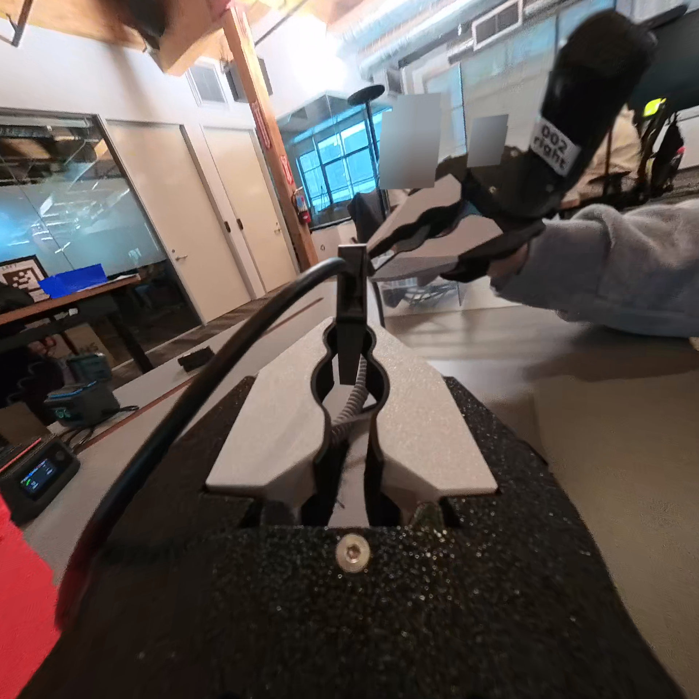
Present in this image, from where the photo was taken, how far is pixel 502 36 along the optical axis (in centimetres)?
452.6

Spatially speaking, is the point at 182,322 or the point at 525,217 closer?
the point at 525,217

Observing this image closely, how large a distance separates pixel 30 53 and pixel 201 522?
4.719m

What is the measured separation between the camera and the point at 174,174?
3729mm

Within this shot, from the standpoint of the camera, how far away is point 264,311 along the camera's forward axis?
0.240 feet

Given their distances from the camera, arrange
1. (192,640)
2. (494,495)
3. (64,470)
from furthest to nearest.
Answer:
(64,470) > (494,495) > (192,640)

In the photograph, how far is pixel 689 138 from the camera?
3427mm

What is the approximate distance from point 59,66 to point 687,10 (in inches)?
268.09

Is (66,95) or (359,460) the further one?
(66,95)

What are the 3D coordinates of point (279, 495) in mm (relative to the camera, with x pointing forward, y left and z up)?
(65, 15, -32)

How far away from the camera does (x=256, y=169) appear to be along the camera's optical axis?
473.7 cm

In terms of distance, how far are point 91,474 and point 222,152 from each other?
516.7 centimetres

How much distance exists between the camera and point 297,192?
137.88 inches

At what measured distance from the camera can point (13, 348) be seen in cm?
116.2

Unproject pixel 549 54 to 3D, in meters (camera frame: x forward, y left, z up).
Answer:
(4.424, -3.018, 4.446)

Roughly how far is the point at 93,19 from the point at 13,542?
16.422 feet

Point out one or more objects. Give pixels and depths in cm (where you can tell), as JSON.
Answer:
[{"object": "grey braided cable", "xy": [351, 408]}, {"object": "hub", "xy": [351, 302], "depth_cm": 11.0}]

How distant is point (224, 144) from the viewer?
167.46 inches
